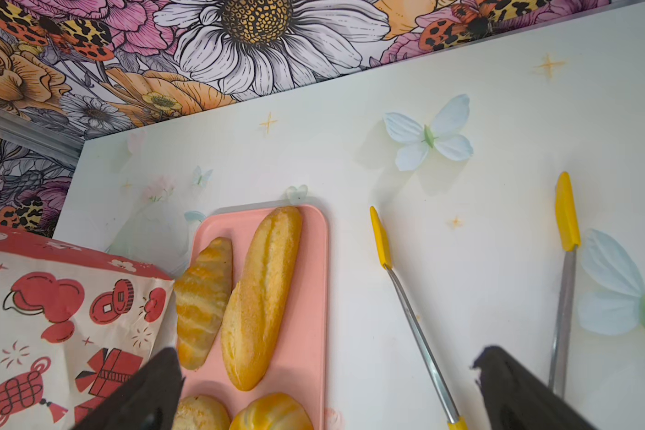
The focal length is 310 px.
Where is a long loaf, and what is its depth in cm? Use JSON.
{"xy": [257, 304], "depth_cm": 34.5}
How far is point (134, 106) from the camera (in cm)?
59.2
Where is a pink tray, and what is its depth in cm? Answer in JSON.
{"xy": [297, 372], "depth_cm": 34.7}
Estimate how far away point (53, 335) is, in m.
0.302
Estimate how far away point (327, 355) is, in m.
0.342
